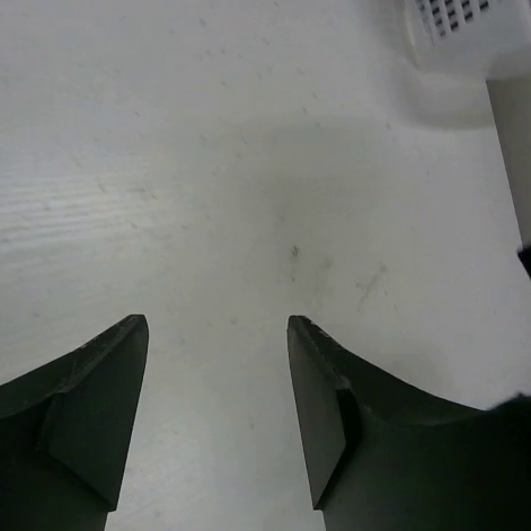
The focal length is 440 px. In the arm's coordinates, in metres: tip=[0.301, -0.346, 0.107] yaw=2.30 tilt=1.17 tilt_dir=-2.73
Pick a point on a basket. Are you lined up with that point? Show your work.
Basket: at (486, 28)
Going straight down, the gripper lands at: (112, 336)
Offset right in the image ≈ 0.270 m
Offset up in the image ≈ 0.253 m
Image right, in the arm's axes = (cos(yaw), sin(yaw)) = (cos(2.30), sin(2.30)) = (-0.666, 0.746)
Image up, in the arm's axes = (-sin(yaw), cos(yaw)) = (-0.746, -0.666)
Move = offset right × image right + offset up × image up = 0.270 × (-0.666, 0.746) + 0.253 × (-0.746, -0.666) = (-0.369, 0.033) m
New position = tip + move = (0.301, -0.346) + (-0.369, 0.033) = (-0.068, -0.313) m
Length of the move = √((-0.369)² + 0.033²) = 0.370 m
Lined up (within 0.02 m)? 0.370 ≥ 0.02, so no
